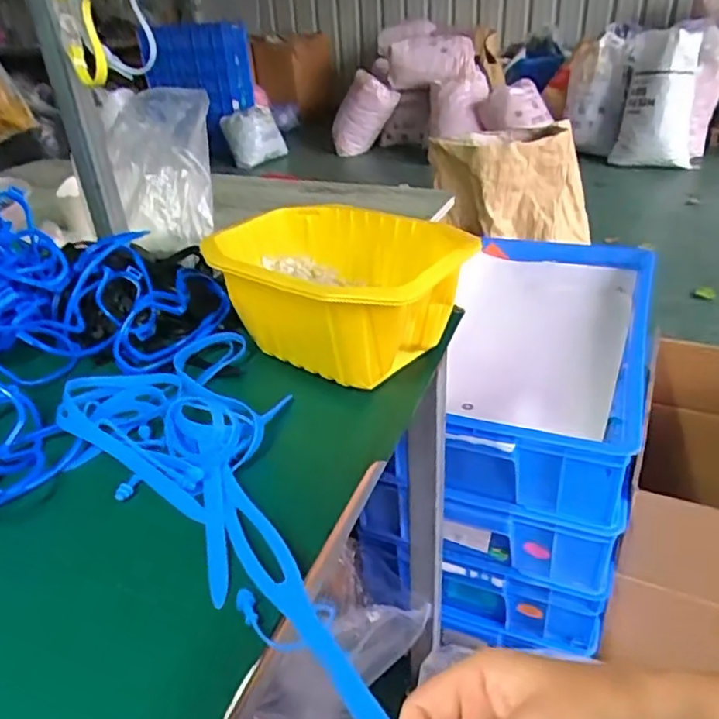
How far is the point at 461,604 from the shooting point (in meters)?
1.04

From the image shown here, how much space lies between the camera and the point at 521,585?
932mm

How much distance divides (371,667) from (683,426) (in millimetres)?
803

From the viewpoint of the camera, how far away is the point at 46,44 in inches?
27.41

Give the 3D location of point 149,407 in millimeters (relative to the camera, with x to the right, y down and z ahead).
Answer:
(-191, 43, 563)

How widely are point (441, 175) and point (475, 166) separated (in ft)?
0.29

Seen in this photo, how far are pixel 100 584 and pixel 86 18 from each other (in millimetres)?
569

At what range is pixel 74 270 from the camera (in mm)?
671

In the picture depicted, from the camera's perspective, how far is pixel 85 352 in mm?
638

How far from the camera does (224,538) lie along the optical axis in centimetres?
42.3

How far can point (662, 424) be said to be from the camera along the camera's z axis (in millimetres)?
1294

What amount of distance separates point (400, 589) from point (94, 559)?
699mm

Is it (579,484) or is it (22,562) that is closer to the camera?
(22,562)

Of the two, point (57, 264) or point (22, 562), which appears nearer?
point (22, 562)

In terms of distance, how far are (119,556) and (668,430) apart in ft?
3.90

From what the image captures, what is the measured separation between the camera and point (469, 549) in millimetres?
959

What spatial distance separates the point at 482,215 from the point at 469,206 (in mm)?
41

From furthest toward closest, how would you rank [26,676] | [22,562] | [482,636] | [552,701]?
[482,636] → [22,562] → [26,676] → [552,701]

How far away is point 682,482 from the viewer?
1.34 metres

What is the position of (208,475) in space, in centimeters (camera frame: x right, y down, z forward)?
(-11.4, 8.7, 46.6)

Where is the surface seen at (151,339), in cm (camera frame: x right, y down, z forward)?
(-22.4, -2.1, 66.9)

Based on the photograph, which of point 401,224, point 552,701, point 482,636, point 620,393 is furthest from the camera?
point 482,636

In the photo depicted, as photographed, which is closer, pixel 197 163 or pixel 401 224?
pixel 401 224
